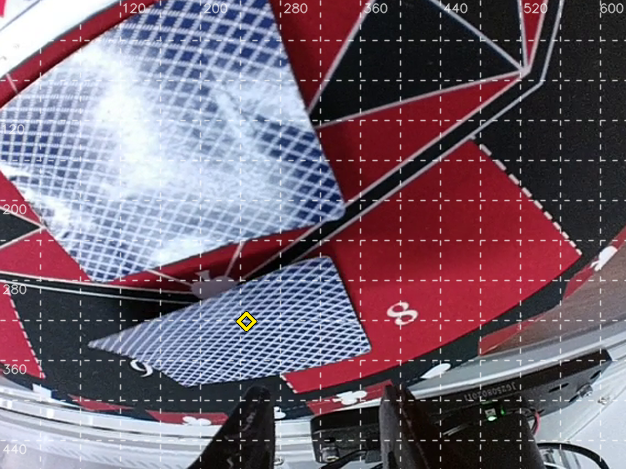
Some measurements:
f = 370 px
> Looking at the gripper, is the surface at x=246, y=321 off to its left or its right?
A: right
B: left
B
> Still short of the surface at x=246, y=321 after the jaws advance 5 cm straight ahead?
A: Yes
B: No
B
